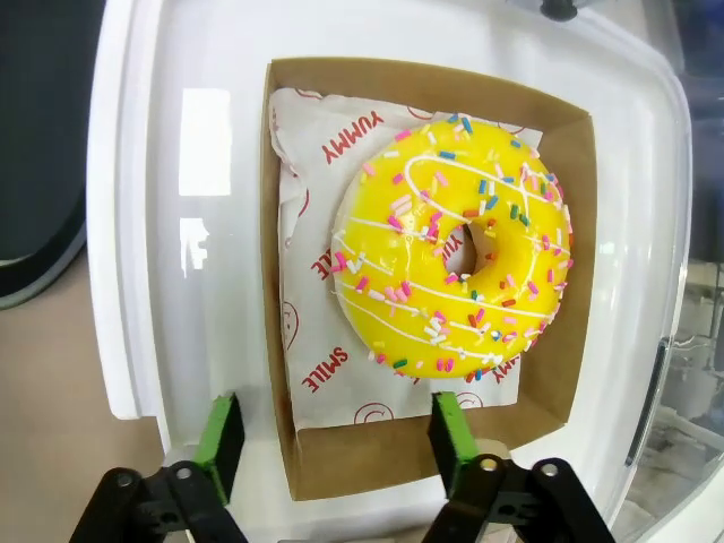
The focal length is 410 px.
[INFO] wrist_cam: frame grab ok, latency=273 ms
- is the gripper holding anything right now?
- No, the jaws are open with nothing held between them.
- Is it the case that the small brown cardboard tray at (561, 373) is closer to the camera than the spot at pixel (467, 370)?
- nope
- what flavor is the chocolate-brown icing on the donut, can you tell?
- The icing isn't brown, it's yellow with white drizzle and sprinkles.
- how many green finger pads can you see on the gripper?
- Two
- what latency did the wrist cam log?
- The wrist cam logged a latency of 273 ms.
